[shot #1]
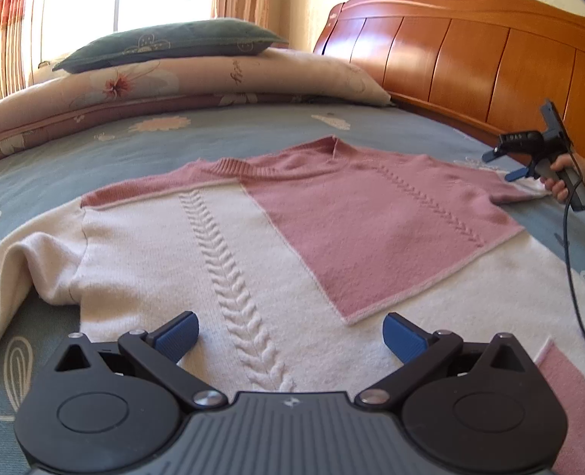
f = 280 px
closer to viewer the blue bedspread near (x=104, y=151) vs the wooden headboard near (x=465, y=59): The blue bedspread
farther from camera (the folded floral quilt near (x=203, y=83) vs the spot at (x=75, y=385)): The folded floral quilt near (x=203, y=83)
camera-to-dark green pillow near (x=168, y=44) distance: 622 millimeters
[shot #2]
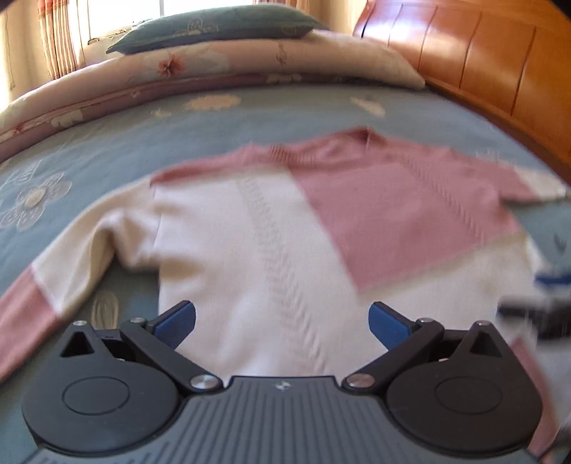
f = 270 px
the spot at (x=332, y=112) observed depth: 528 millimeters
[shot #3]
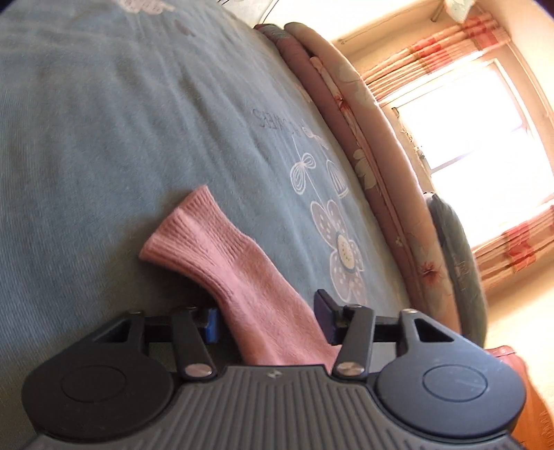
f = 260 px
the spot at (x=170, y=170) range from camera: 152 millimeters
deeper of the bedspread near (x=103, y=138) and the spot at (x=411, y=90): The spot at (x=411, y=90)
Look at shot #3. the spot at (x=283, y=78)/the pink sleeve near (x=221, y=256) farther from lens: The spot at (x=283, y=78)
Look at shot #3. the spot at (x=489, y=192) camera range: 1788 millimeters
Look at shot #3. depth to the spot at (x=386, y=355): 353 millimeters
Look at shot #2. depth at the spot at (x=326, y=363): 162 millimeters
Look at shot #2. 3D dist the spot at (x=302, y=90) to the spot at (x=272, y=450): 804 millimeters
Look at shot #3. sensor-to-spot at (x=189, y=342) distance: 72 millimeters
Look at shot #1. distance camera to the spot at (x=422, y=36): 838 millimeters
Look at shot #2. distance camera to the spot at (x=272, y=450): 39 millimeters
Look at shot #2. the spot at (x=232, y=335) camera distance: 176 millimeters
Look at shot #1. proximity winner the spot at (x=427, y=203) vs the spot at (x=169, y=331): The spot at (x=169, y=331)
